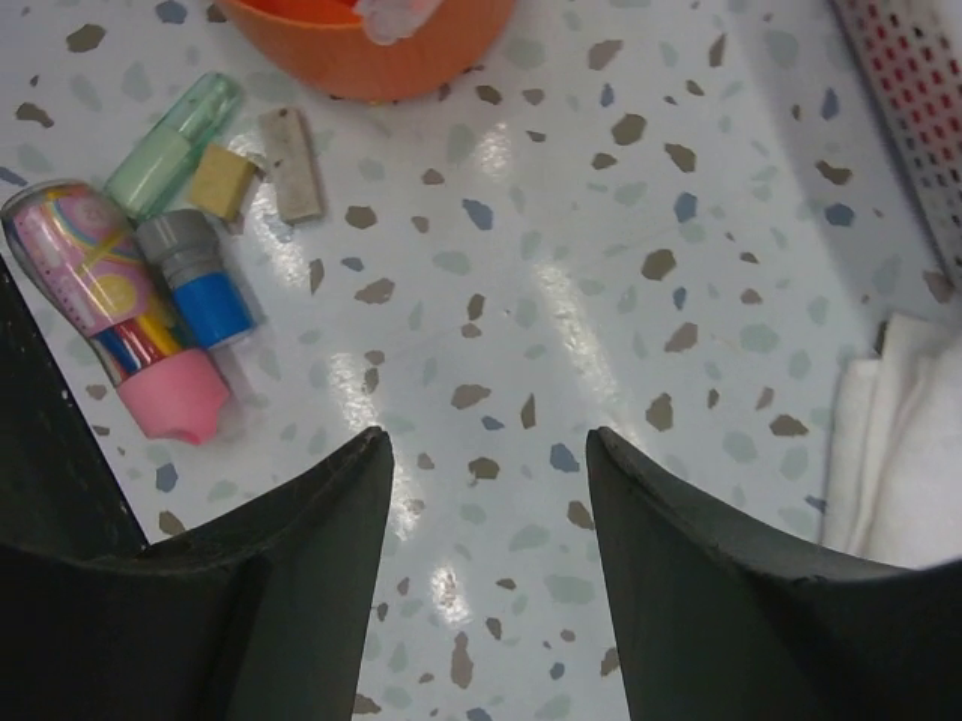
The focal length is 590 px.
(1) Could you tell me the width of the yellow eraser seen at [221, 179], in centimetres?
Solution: 2.5 centimetres
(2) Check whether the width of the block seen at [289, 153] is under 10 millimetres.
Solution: no
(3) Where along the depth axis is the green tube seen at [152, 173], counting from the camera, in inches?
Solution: 11.4 inches
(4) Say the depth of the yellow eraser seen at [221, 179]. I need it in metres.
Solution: 0.291 metres
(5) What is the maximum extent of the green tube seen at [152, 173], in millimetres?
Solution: 83 millimetres
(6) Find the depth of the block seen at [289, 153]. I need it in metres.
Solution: 0.292 metres
